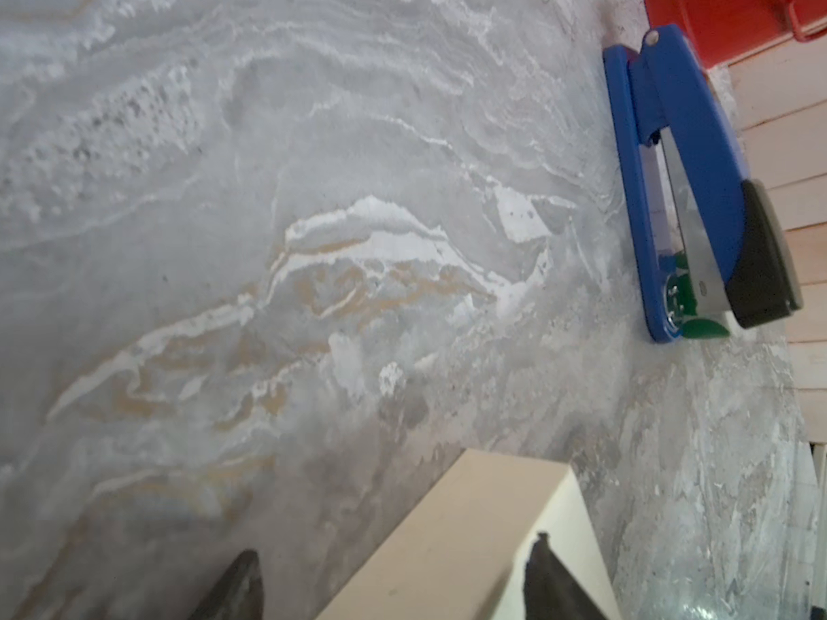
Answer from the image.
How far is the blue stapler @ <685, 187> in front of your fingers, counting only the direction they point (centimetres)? 17.1
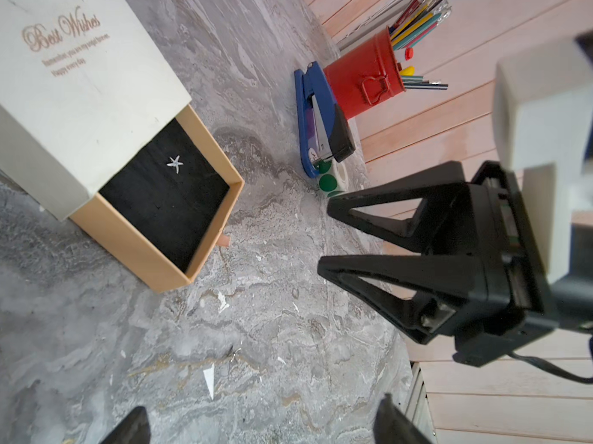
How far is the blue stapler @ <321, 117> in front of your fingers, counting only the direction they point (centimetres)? 34.0
